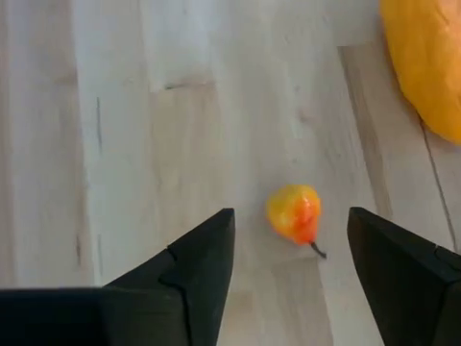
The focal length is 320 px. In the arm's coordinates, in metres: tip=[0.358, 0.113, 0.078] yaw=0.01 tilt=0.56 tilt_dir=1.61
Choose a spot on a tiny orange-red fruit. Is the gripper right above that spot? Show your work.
Tiny orange-red fruit: pixel (294, 213)
Going straight down, the gripper lands at: (291, 228)
Error right in the image ≈ 0.001 m
Error up in the image ≈ 0.008 m
Image right, in the arm's axes = (cos(yaw), sin(yaw)) = (cos(0.01), sin(0.01)) = (1.000, 0.010)
Image up, in the arm's axes = (-sin(yaw), cos(yaw)) = (-0.010, 1.000)
Move = error right × image right + error up × image up = 0.001 × (1.000, 0.010) + 0.008 × (-0.010, 1.000) = (0.001, 0.008) m
New position = tip + move = (0.358, 0.113) + (0.001, 0.008) = (0.359, 0.121) m
Distance to move = √(0.001² + 0.008²) = 0.008 m
Lined up (within 0.02 m)? 0.008 < 0.02, so yes
